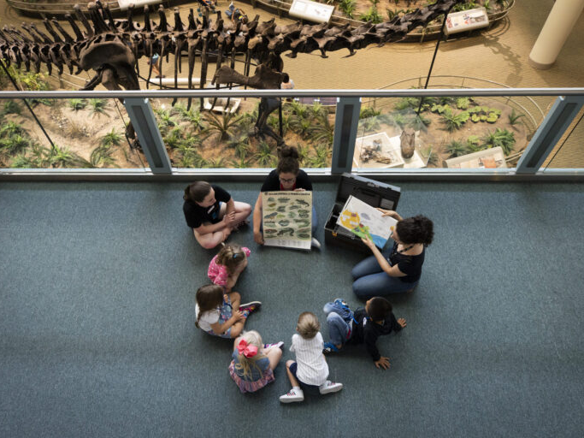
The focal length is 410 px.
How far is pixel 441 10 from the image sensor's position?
16.4ft

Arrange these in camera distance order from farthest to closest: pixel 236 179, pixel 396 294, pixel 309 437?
pixel 236 179, pixel 396 294, pixel 309 437

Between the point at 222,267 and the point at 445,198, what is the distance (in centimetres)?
228

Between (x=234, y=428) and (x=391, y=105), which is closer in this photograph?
(x=234, y=428)

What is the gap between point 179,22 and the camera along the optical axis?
4801 millimetres

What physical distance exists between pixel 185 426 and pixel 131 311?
105 centimetres

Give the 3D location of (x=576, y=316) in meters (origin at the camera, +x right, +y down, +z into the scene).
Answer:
(2.31, 0.79, 3.22)

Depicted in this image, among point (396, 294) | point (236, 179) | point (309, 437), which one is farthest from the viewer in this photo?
point (236, 179)

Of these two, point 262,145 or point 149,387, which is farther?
point 262,145

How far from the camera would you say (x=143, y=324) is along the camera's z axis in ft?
11.0

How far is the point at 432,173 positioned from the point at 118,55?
368 cm

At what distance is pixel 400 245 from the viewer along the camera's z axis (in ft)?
10.0

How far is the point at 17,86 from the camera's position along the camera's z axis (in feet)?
18.0

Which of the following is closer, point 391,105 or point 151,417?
point 151,417

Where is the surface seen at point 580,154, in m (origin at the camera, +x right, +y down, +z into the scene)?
(2.79, -0.63, 3.85)

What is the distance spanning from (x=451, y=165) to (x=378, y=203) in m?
1.01

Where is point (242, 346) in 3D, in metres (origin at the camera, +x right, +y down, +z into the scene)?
(-0.32, 0.82, 2.65)

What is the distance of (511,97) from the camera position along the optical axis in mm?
3556

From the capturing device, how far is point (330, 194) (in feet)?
13.5

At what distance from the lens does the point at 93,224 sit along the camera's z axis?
3979 mm

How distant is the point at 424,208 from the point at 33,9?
975 centimetres

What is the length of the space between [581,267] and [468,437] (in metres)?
1.86

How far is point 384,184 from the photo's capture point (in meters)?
3.51
